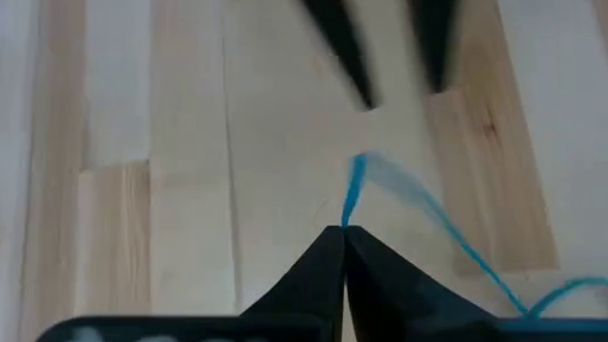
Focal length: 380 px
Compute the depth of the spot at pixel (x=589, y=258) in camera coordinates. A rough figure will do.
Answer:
about 14 cm
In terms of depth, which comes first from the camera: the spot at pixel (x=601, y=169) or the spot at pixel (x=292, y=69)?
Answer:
the spot at pixel (x=601, y=169)
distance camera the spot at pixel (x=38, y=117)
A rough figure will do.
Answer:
about 23 cm
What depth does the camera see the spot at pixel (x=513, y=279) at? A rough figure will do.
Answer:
about 15 cm
